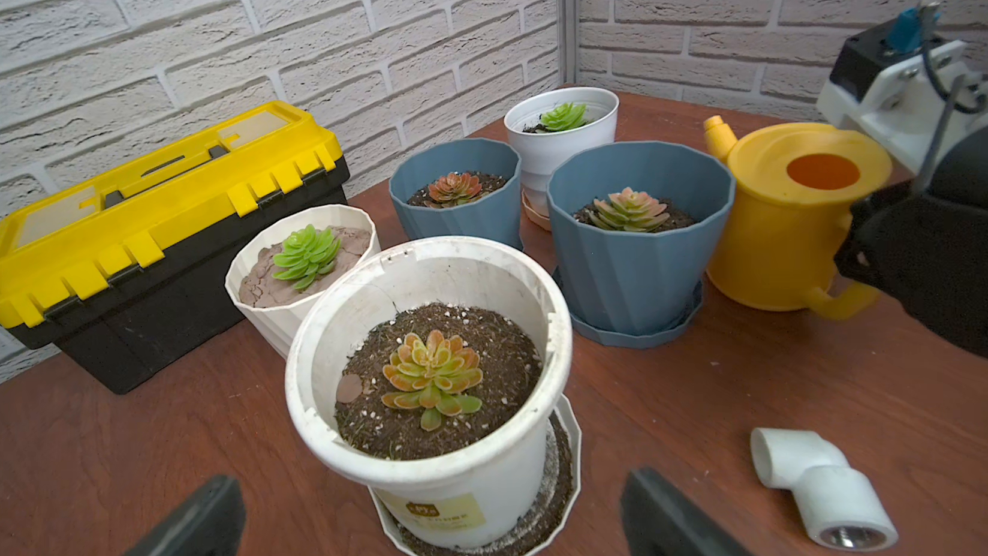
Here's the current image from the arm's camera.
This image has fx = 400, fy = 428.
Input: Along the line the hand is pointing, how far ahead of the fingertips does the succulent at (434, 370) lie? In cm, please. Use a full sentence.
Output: To be level with the succulent at (434, 370), the gripper must still advance 12.4cm.
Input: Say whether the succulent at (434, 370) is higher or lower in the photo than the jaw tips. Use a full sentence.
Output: The succulent at (434, 370) is higher in the photo.
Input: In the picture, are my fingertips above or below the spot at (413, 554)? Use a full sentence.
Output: In the picture, the fingertips are above the spot at (413, 554).
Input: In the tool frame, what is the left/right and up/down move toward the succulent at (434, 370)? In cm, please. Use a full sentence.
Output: To center the succulent at (434, 370) on the tool axis, the gripper moves 0.1cm to the left and 7.8cm down.
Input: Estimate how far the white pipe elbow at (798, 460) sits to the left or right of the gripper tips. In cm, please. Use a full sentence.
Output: The arm's lateral step to align the jaws with the white pipe elbow at (798, 460) is 22.0cm to the right.
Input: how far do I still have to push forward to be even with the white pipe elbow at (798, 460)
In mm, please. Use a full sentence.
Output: Depth-wise, along the approach, the white pipe elbow at (798, 460) lies in front of the fingers by 103mm.
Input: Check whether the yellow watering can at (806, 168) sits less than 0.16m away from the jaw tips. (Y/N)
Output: N
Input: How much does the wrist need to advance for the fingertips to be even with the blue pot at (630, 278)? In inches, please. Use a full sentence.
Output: The forward distance from the fingertips along the tool axis to the blue pot at (630, 278) is 8.1in.
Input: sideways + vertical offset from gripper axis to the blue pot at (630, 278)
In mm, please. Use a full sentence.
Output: The alignment correction needed for the blue pot at (630, 278) in the gripper's own frame is 150mm to the right and 66mm down.
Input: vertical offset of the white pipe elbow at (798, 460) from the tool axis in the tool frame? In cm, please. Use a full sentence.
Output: In the gripper's own frame, the vertical correction needed to align with the white pipe elbow at (798, 460) is 12.5cm down.
